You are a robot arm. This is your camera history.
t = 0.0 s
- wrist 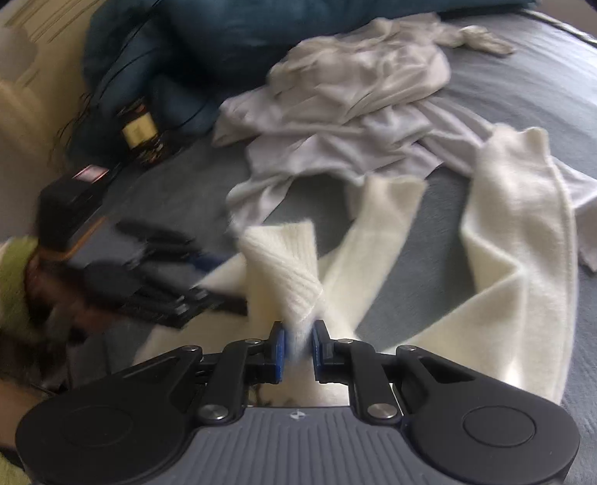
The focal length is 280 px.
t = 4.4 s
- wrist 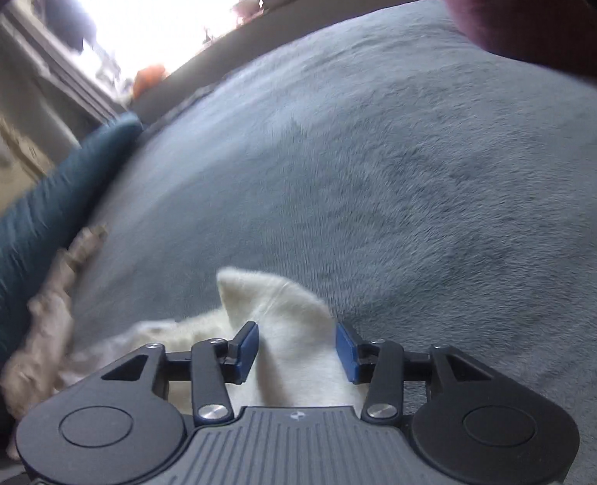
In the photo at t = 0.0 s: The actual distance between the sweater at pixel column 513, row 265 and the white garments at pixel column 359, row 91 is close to 30.2 cm.
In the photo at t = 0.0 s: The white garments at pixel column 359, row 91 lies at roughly 36.0 cm from the camera.
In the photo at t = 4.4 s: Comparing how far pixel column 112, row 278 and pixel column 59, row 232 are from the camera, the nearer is pixel column 112, row 278.
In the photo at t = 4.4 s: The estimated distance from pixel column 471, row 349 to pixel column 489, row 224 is 8.0 cm.
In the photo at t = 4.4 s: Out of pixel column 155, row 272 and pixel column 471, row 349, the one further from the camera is pixel column 155, row 272.
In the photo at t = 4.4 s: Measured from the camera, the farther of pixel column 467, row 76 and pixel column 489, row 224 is pixel column 467, row 76.
